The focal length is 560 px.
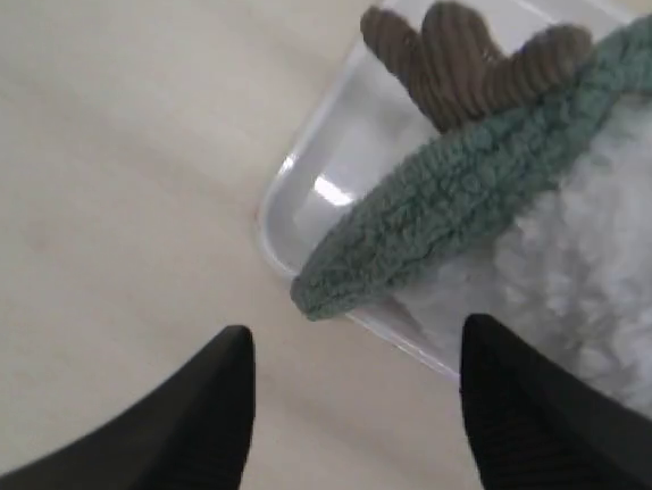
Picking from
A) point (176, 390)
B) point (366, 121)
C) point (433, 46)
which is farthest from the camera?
point (366, 121)

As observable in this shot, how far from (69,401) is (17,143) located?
134 mm

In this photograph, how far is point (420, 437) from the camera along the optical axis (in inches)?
11.38

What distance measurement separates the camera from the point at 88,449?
0.072m

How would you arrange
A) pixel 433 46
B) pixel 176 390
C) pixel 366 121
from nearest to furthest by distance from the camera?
1. pixel 176 390
2. pixel 433 46
3. pixel 366 121

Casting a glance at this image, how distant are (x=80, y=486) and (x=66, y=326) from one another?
0.254 m

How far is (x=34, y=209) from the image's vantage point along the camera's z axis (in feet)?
0.952

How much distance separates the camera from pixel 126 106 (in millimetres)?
286

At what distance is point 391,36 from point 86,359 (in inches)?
8.66

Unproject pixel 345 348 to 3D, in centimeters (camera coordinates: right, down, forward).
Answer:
(1.0, 5.3, 28.7)

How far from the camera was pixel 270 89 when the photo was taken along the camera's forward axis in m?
0.282

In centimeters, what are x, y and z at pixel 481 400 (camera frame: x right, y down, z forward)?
(2.9, 2.9, 10.6)

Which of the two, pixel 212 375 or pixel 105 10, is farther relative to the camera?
pixel 105 10

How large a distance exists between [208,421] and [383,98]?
22.0cm

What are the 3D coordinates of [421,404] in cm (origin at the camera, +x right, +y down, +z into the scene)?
(4.9, 8.1, 28.8)

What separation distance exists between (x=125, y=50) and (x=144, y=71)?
0.047 feet

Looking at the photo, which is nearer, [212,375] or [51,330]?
[212,375]

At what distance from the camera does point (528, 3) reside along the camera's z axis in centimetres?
27.5

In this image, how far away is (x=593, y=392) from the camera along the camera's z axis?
0.083m

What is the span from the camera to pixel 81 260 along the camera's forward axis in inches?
11.42

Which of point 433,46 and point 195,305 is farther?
point 195,305

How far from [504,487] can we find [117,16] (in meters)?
0.280

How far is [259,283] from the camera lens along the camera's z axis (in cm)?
28.7
